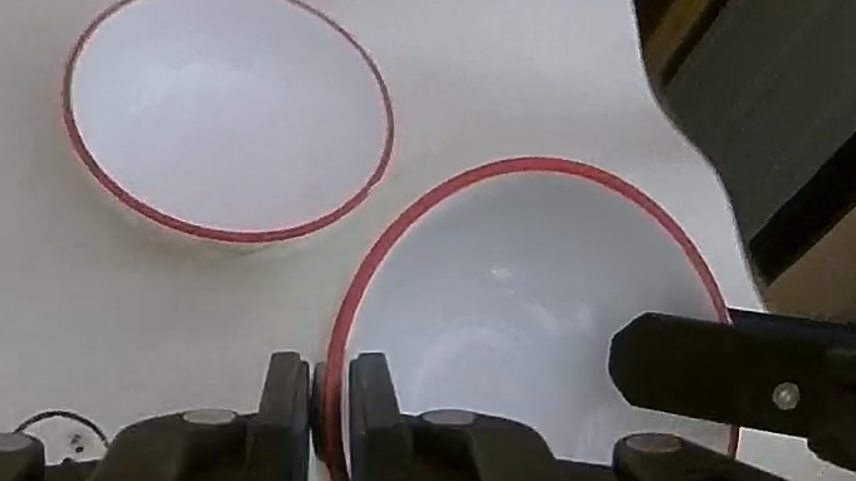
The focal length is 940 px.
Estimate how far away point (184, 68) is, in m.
0.270
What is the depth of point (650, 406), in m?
0.170
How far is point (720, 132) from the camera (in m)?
0.974
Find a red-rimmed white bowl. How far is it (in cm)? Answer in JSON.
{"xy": [225, 110], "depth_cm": 27.3}
